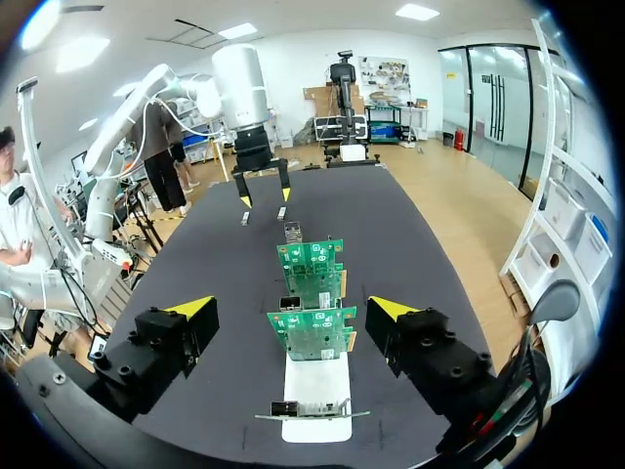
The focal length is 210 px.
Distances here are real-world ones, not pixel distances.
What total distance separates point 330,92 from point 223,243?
3267 millimetres

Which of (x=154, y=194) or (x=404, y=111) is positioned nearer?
(x=154, y=194)

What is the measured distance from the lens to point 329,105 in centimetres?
290.3

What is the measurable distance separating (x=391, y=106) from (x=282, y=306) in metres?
4.25

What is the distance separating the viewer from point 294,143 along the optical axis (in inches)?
136.62

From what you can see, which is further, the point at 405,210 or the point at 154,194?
the point at 154,194

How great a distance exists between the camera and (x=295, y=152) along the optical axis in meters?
3.11

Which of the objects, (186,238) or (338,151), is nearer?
(186,238)

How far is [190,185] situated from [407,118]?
4.20m

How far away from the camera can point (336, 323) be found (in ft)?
0.47

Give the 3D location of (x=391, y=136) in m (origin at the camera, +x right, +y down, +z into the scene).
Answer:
(1.667, -1.667, 3.235)

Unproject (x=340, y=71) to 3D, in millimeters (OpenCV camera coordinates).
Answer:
(426, -1630, 1674)

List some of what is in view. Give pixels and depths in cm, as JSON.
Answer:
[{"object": "circuit boards", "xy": [312, 333], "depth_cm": 15.6}]

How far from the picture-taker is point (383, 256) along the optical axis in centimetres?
36.0

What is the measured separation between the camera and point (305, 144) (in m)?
3.46

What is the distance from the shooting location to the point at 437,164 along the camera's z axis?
94.62 inches

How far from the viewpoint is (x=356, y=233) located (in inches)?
16.71

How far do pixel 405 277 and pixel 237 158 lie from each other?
1.278 ft
